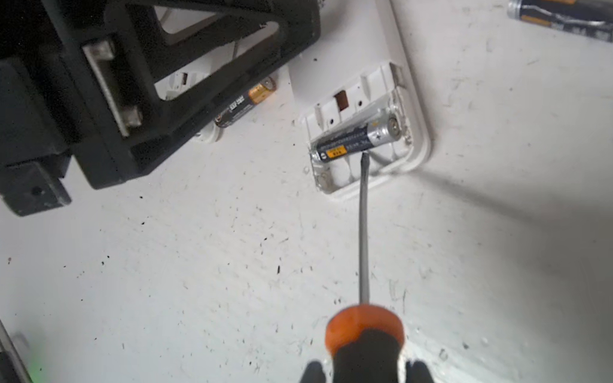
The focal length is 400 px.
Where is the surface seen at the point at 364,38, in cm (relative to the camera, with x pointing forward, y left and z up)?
(15.0, -2.3, 5.5)

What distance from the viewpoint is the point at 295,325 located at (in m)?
0.19

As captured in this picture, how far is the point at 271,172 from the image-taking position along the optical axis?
20.9 cm

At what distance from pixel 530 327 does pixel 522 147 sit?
52 mm

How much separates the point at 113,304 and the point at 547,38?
32.7 centimetres

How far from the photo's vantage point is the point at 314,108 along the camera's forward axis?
0.17 m

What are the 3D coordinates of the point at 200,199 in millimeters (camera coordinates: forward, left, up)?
(255, 61, -3)

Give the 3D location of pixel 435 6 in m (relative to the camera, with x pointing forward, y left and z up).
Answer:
(0.144, -0.050, 0.066)

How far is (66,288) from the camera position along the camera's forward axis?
39.9cm

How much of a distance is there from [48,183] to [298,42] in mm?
86

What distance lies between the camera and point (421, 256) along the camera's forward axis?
14.7 cm

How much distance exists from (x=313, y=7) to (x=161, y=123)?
0.203ft

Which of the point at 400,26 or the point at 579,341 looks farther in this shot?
the point at 400,26

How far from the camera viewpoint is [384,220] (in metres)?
0.16

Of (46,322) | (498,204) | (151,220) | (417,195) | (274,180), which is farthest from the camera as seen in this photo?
(46,322)

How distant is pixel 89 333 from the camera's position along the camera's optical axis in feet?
1.17

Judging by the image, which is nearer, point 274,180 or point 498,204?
point 498,204

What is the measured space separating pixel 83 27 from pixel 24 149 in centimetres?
3.5

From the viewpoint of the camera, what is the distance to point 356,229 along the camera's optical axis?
6.66 inches

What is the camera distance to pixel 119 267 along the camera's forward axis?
12.88 inches

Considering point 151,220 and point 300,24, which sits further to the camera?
point 151,220

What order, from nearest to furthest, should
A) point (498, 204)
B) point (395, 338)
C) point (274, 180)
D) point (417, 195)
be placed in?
point (395, 338) < point (498, 204) < point (417, 195) < point (274, 180)

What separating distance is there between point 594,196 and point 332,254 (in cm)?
10.4
